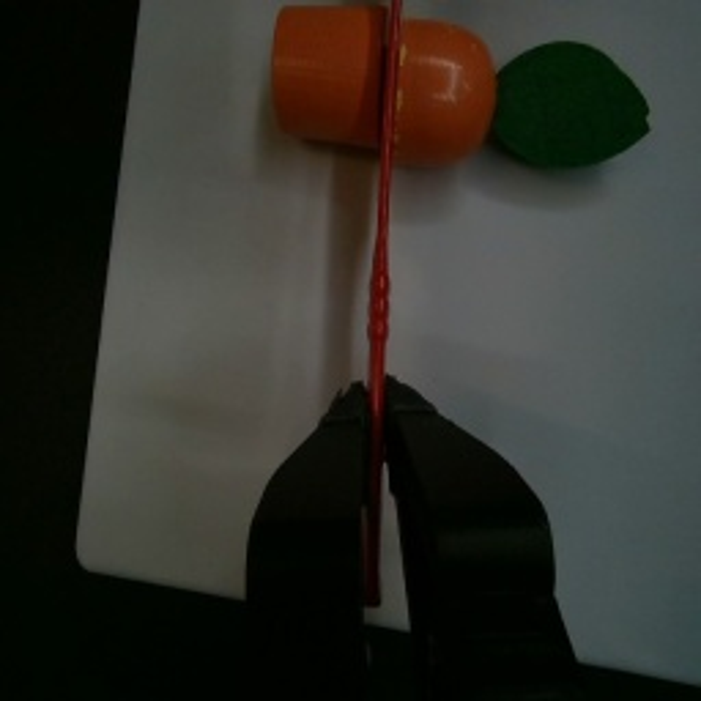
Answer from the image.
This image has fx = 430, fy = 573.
Query: What's the depth of the point at (540, 524) in this frame?
A) 11.3 cm
B) 17.7 cm
C) 7.2 cm
Result: C
Query: Distance from camera to the carrot @ (381, 78) minus distance to the point at (513, 647): what is it?
A) 7.3 cm
B) 25.3 cm
C) 13.6 cm
D) 3.9 cm
Result: A
Query: How far away from the viewer does the point at (551, 108) sit?
A) 7.7 cm
B) 29.8 cm
C) 15.2 cm
Result: C
Query: Which is nearest the camera out of the point at (458, 461) and the point at (283, 80)?
A) the point at (458, 461)
B) the point at (283, 80)
Result: A
Query: Taking depth into account, what's the distance between the carrot @ (381, 78) and the point at (540, 524)?
A) 11.3 cm
B) 23.6 cm
C) 49.3 cm
D) 102.9 cm
Result: A
